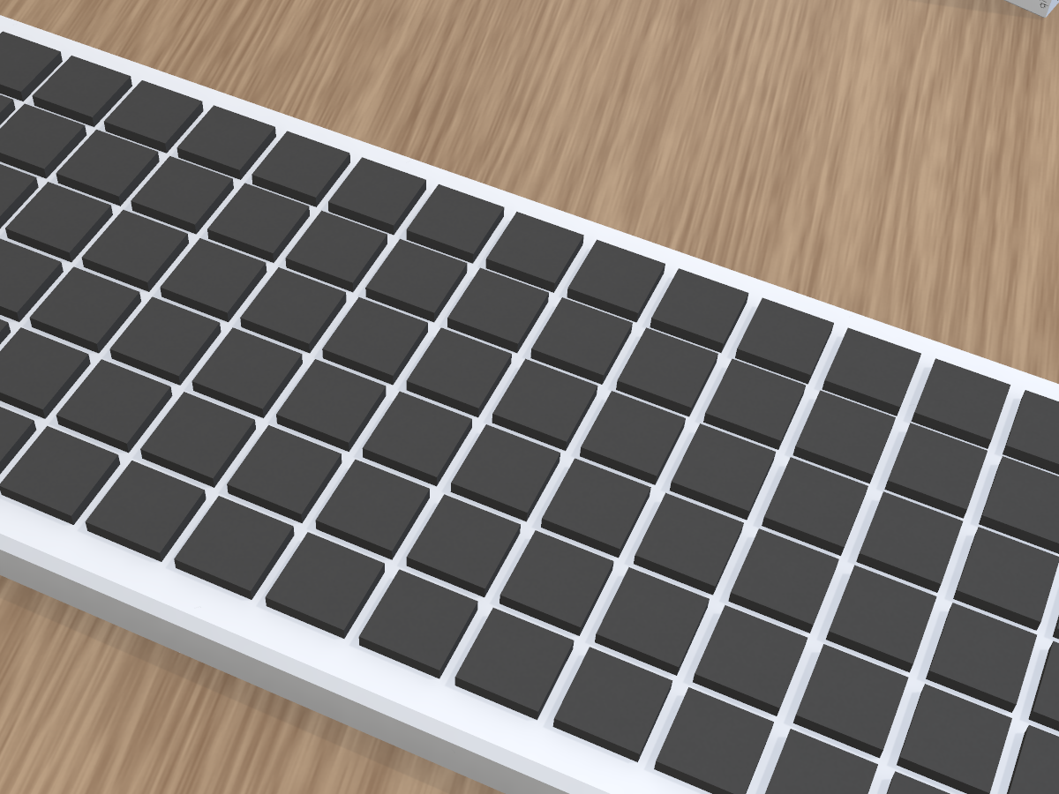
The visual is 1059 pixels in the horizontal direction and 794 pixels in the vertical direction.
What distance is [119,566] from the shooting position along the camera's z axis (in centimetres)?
32.0

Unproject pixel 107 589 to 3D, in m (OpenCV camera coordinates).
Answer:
(-0.077, 0.035, 0.319)

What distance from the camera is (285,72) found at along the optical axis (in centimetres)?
43.2

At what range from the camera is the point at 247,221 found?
0.37 metres

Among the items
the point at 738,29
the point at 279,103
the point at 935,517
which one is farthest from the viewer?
the point at 738,29

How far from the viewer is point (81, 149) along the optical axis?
38.6 cm

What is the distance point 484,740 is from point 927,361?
0.422 ft

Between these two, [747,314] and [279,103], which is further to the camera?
[279,103]

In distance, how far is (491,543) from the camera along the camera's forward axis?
32.4 centimetres

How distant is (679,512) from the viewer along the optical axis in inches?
13.04

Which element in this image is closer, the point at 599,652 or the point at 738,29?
the point at 599,652

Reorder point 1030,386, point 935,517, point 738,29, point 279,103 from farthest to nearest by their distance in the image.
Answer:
point 738,29 → point 279,103 → point 1030,386 → point 935,517

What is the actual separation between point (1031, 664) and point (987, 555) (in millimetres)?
23

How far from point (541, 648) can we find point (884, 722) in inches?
2.42

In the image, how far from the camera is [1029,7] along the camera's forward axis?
46.1cm

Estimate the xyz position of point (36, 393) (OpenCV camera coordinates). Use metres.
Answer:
(-0.097, -0.001, 0.342)

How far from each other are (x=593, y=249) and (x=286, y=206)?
6.7 cm

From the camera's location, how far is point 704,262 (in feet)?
1.24

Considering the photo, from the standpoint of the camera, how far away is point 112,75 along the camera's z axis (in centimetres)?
40.2

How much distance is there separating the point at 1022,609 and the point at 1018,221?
0.405 feet

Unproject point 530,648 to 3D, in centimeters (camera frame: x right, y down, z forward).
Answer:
(0.0, 4.5, 31.0)

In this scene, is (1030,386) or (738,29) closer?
(1030,386)

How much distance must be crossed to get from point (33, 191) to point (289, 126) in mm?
59
